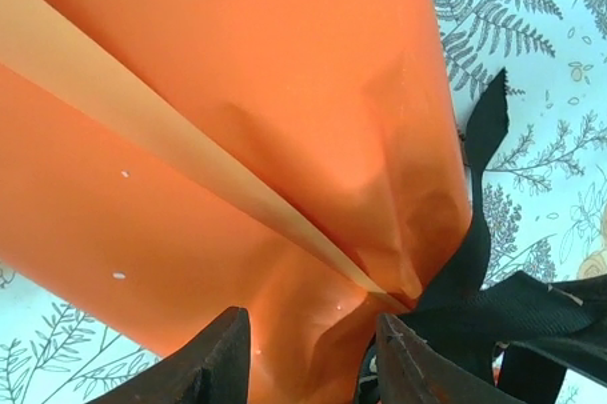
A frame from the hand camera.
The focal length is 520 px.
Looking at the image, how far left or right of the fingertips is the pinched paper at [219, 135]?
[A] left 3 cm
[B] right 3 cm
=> [A] left 3 cm
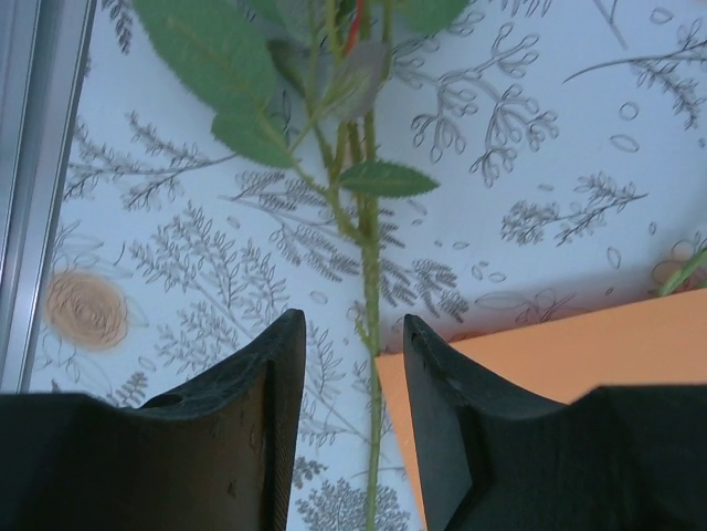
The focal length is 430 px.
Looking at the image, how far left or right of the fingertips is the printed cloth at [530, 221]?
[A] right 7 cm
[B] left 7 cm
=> [A] right 7 cm
